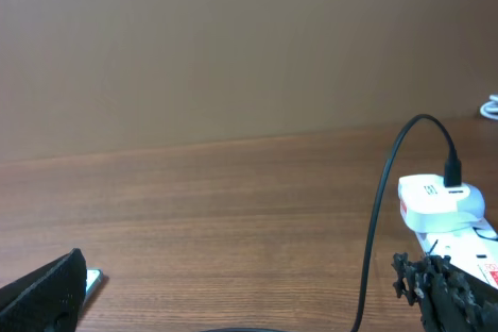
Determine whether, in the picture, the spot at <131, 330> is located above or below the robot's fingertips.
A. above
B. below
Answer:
B
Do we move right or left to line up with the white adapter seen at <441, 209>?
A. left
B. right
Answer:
B
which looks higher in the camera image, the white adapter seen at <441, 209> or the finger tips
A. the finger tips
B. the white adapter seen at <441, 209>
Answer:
B
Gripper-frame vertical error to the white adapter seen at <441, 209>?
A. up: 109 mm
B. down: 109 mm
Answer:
B
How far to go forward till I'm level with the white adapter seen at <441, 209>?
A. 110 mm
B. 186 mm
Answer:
B
